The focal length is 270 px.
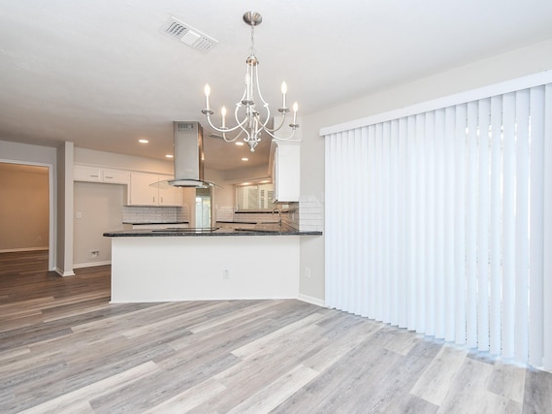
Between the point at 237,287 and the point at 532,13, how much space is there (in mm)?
3588

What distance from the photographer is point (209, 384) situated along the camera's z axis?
1.79 meters

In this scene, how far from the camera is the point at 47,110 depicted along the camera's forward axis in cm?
339

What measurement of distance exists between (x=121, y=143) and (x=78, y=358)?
12.3 ft

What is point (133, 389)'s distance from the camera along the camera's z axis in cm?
176

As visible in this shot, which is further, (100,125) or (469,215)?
(100,125)

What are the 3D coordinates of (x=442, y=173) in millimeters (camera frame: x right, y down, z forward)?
(1465, -298, 2343)

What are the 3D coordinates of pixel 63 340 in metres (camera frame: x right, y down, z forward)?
(-1.81, 1.15, 2.44)

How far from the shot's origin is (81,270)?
544 cm

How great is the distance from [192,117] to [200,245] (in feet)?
5.41

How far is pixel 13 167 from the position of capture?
7.77 metres

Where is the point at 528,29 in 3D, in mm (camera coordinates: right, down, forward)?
(1677, -1179, 1750)

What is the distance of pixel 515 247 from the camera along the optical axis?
1.97 meters

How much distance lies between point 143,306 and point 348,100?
3.32m

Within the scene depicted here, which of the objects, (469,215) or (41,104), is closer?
(469,215)

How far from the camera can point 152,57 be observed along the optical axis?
7.15 feet

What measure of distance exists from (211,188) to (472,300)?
5.88 meters

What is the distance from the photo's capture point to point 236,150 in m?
5.32

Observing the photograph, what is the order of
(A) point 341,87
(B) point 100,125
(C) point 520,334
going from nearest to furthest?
(C) point 520,334 < (A) point 341,87 < (B) point 100,125

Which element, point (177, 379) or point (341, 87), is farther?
point (341, 87)

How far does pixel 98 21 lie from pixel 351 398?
2.80 m

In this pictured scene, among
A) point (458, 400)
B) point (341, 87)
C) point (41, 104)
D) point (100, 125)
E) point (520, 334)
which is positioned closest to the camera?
point (458, 400)

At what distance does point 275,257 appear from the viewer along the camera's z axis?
11.7ft
